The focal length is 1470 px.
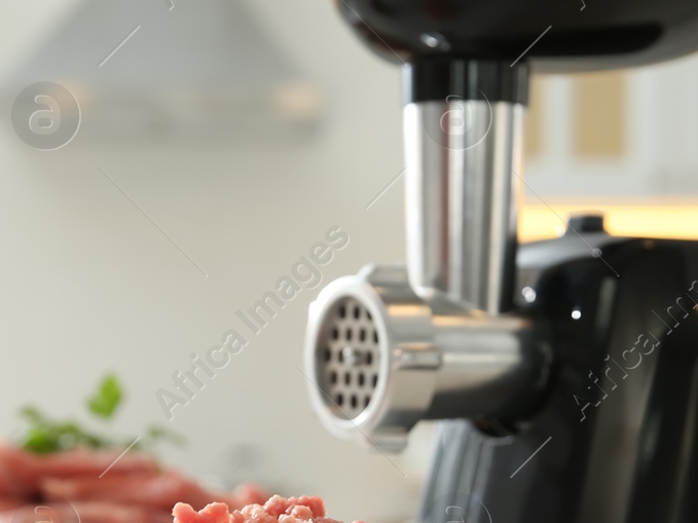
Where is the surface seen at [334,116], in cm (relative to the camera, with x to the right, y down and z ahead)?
(-3, -28, 282)

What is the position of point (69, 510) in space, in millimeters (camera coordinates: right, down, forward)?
(-231, 206, 1200)

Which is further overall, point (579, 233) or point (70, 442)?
point (70, 442)

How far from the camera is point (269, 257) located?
9.19ft

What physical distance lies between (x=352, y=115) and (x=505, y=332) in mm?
2000

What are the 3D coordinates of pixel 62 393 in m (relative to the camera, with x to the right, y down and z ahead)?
(-0.55, 0.25, 2.79)

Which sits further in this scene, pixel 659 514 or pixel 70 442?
pixel 70 442

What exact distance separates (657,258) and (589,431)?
0.38ft

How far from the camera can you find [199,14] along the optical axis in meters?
2.63

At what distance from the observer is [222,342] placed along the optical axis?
9.09ft

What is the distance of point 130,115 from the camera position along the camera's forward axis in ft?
9.00

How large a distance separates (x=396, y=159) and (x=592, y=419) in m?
2.01

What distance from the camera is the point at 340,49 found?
2.87 m

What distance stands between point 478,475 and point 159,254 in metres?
1.97

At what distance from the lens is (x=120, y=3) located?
2641 millimetres

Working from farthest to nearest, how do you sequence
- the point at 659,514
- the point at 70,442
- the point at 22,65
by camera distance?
1. the point at 22,65
2. the point at 70,442
3. the point at 659,514

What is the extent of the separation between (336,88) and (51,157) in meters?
0.56

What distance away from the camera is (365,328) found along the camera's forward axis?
831 mm

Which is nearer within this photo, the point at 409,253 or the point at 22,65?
the point at 409,253

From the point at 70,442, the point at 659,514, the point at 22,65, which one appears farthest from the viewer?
the point at 22,65

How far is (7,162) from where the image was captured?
280 cm

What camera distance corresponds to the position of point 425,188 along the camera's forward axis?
2.87ft

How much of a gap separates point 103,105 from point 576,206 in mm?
862
